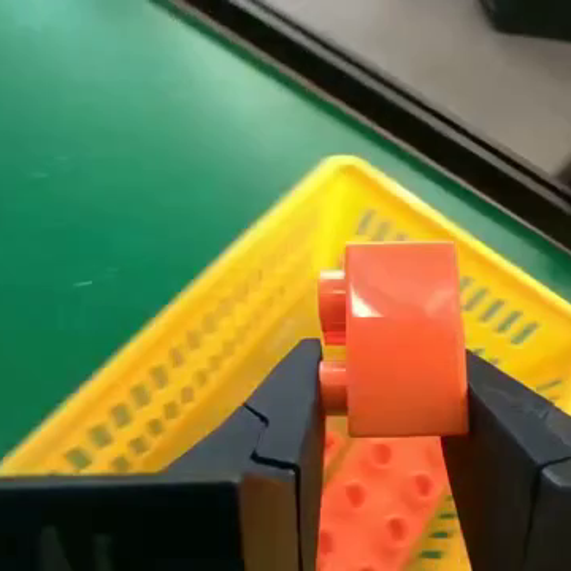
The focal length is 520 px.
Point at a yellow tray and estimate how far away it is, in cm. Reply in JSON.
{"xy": [233, 318], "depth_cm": 16.4}
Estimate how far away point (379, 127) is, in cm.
28.5
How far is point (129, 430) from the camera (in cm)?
13.3
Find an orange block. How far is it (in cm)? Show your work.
Location: (394, 335)
Edge pixels: (390, 243), (395, 437)
Span in the image = sqrt((395 - 390)**2 + (437 - 243)**2) = 194 px
Actual span ~ 3.2 cm
Depth = focal length * actual span / span in the image = 520 * 3.2 / 194 = 8.6 cm
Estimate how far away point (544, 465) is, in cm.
6.0
